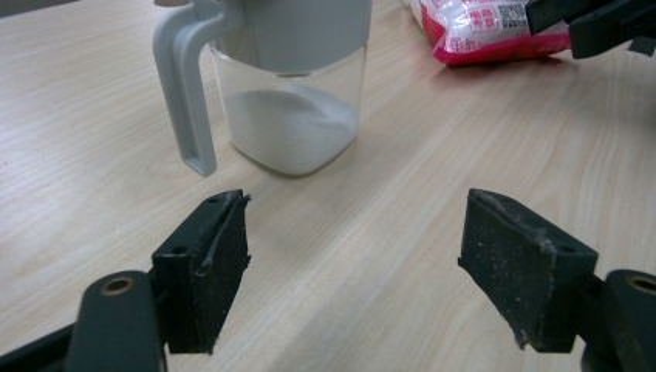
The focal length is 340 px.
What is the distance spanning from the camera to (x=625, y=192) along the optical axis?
0.665 ft

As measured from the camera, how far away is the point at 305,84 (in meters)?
0.16

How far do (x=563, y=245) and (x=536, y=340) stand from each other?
2.1cm

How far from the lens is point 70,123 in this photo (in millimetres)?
234

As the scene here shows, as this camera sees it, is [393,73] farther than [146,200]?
Yes

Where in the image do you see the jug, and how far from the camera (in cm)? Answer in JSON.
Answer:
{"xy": [285, 84], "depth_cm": 16.1}

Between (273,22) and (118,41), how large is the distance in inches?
11.01

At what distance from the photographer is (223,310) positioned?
7.9 centimetres

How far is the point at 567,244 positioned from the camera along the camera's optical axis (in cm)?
6.7

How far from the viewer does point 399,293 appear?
5.99 inches

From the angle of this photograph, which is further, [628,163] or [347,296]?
[628,163]

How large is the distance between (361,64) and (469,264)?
0.13 m

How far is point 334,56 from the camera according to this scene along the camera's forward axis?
0.503 feet

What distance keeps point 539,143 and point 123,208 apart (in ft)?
0.88

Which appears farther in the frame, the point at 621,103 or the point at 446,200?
the point at 621,103

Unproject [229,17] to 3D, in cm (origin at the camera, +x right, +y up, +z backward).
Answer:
(-3.9, 6.6, -13.2)

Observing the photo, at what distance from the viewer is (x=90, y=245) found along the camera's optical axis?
16.5cm

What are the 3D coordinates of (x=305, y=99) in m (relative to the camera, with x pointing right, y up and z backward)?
(-0.011, 0.043, -0.169)
